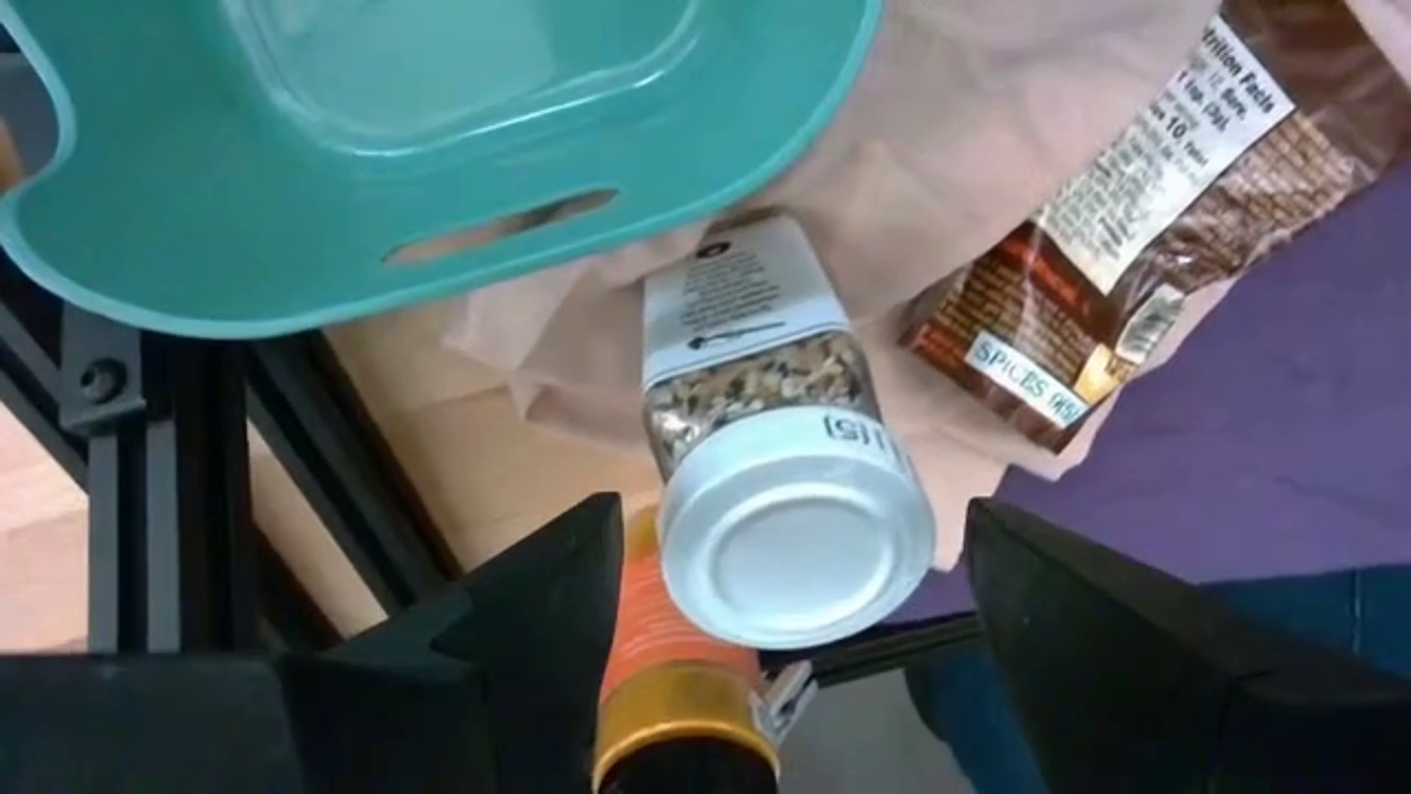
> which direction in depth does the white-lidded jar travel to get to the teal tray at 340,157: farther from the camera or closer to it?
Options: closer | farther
farther
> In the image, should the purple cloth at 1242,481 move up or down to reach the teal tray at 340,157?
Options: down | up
up
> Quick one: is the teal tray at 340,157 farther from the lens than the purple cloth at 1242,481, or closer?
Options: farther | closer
closer
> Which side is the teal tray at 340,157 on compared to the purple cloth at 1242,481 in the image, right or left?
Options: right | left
left
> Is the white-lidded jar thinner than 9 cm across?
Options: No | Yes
Yes
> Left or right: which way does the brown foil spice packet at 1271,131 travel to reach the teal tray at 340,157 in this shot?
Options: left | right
left
